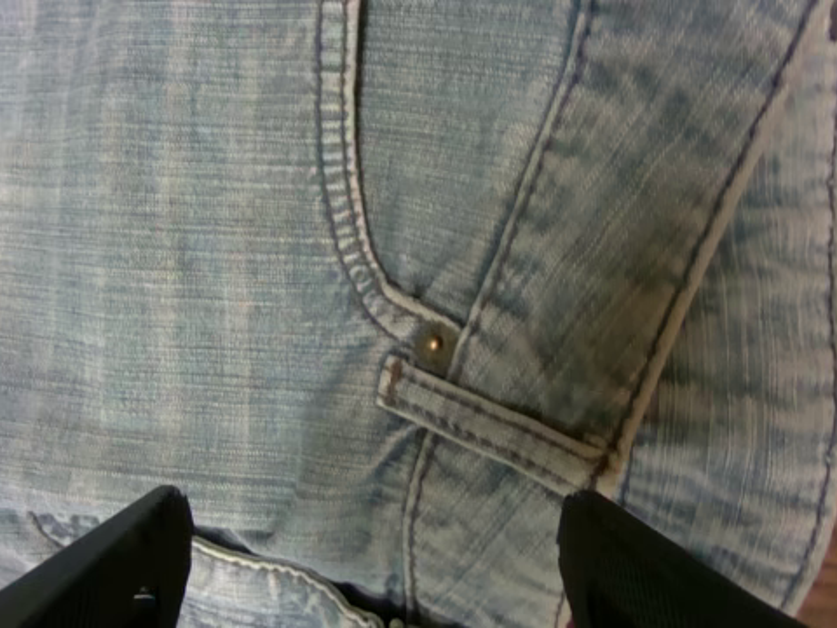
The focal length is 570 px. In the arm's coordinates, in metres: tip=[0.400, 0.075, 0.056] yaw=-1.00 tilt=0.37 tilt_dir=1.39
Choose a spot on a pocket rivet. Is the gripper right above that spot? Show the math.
Pocket rivet: at (431, 344)
Going straight down, the gripper lands at: (416, 439)
Error right in the picture ≈ 0.002 m
Error up in the picture ≈ 0.022 m
Picture right, in the arm's axes = (cos(yaw), sin(yaw)) = (cos(-1.00), sin(-1.00)) = (0.540, -0.841)
Picture up, in the arm's axes = (-sin(yaw), cos(yaw)) = (0.841, 0.540)
Move = error right × picture right + error up × picture up = 0.002 × (0.540, -0.841) + 0.022 × (0.841, 0.540) = (0.020, 0.010) m
New position = tip + move = (0.400, 0.075) + (0.020, 0.010) = (0.420, 0.085) m
Distance to move = √(0.020² + 0.010²) = 0.022 m
Lined up (within 0.02 m)? 0.022 ≥ 0.02, so no
